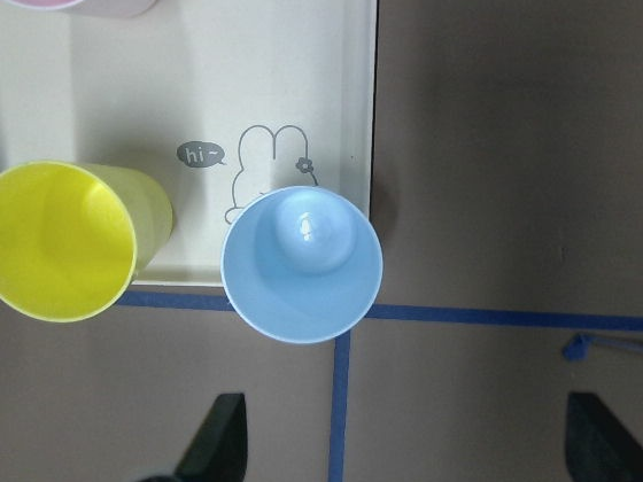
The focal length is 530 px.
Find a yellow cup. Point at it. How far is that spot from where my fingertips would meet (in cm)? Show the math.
Where the fingertips would meet: pixel (411, 404), depth ≈ 16.0 cm
Yellow cup: pixel (69, 240), depth ≈ 29.6 cm
Ahead = object depth - fingertip depth = 29.6 - 16.0 = 13.6 cm
Right of the fingertips ≈ -18.0 cm
Down from the fingertips ≈ -4.2 cm
Distance = sqrt(ahead^2 + right^2 + down^2) = sqrt(13.6^2 + (-18.0)^2 + (-4.2)^2) = 22.9 cm
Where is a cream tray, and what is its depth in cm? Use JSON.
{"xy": [287, 63], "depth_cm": 31.2}
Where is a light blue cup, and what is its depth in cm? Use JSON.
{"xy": [300, 262], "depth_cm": 32.5}
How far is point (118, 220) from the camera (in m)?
0.314
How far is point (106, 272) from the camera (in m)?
0.297
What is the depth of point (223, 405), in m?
0.135
